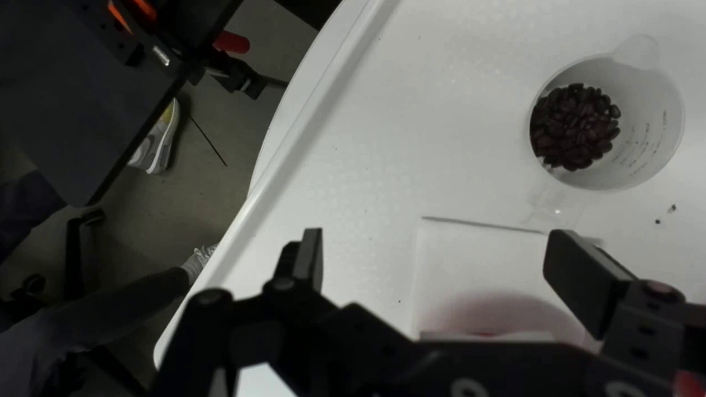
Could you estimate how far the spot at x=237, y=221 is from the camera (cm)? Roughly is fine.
41

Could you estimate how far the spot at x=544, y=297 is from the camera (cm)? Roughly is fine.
36

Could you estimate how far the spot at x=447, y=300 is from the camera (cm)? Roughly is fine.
38

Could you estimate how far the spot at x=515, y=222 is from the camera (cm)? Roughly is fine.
35

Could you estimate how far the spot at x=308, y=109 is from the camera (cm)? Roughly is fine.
37

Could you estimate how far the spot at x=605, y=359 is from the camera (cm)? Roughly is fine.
8

